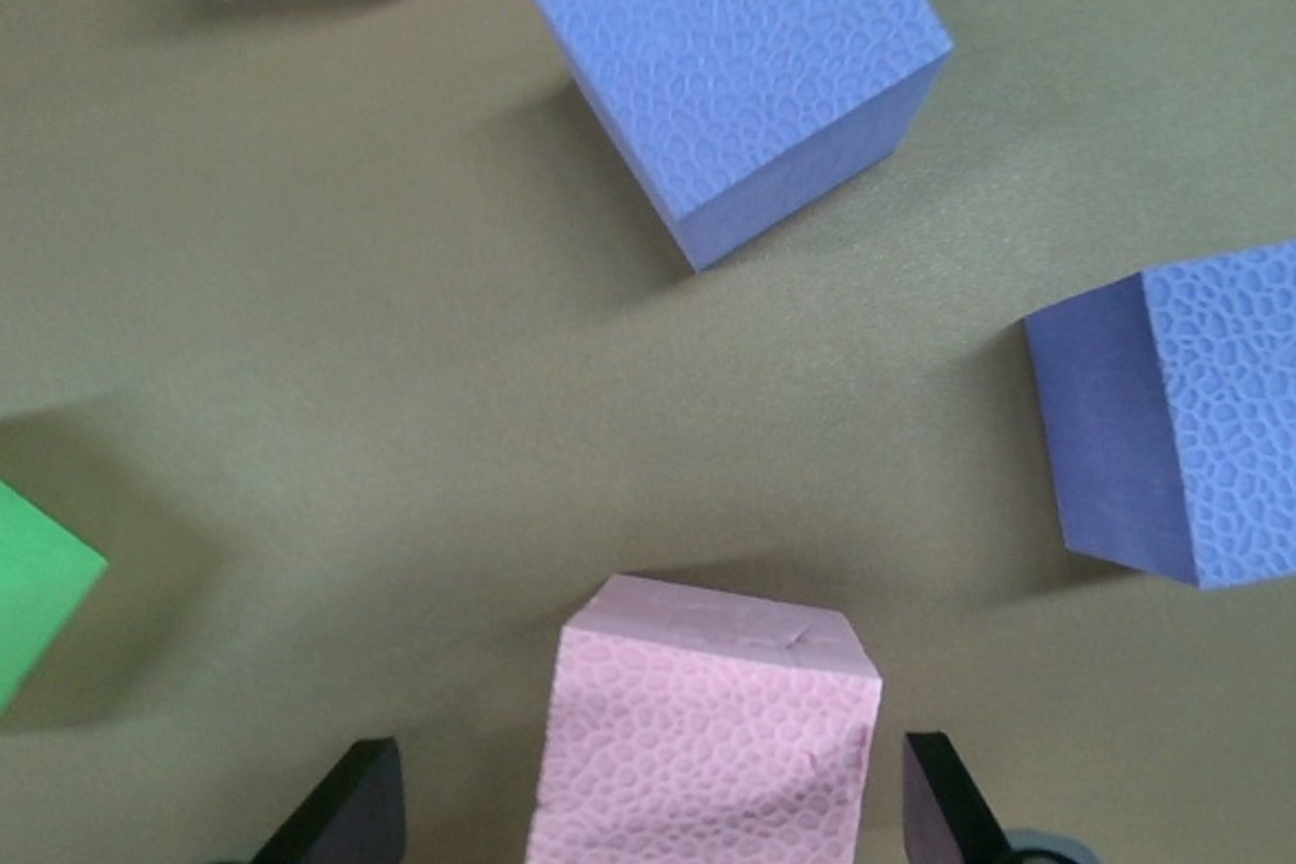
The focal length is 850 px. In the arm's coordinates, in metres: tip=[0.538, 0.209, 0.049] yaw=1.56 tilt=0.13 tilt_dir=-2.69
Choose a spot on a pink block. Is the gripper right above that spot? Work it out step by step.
Pink block: pixel (711, 722)
Spot straight below the gripper: (653, 750)
Error right in the picture ~ 0.012 m
Error up in the picture ~ 0.007 m
Picture right, in the arm's axes = (cos(yaw), sin(yaw)) = (cos(1.56), sin(1.56)) = (0.011, 1.000)
Picture up, in the arm's axes = (-sin(yaw), cos(yaw)) = (-1.000, 0.011)
Move = error right * picture right + error up * picture up = 0.012 * (0.011, 1.000) + 0.007 * (-1.000, 0.011) = (-0.007, 0.012) m
New position = tip + move = (0.538, 0.209) + (-0.007, 0.012) = (0.531, 0.221) m
Length of the move = sqrt((-0.007)**2 + 0.012**2) = 0.014 m
Lined up (within 0.02 m)? 0.014 < 0.02, so yes
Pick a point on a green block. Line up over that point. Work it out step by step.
Green block: pixel (51, 568)
Spot straight below the gripper: (653, 750)
Error right in the picture ~ -0.154 m
Error up in the picture ~ 0.029 m
Picture right, in the arm's axes = (cos(yaw), sin(yaw)) = (cos(1.56), sin(1.56)) = (0.011, 1.000)
Picture up, in the arm's axes = (-sin(yaw), cos(yaw)) = (-1.000, 0.011)
Move = error right * picture right + error up * picture up = -0.154 * (0.011, 1.000) + 0.029 * (-1.000, 0.011) = (-0.031, -0.154) m
New position = tip + move = (0.538, 0.209) + (-0.031, -0.154) = (0.507, 0.055) m
Length of the move = sqrt((-0.031)**2 + (-0.154)**2) = 0.157 m
Lined up already (within 0.02 m)? 0.157 >= 0.02, so no
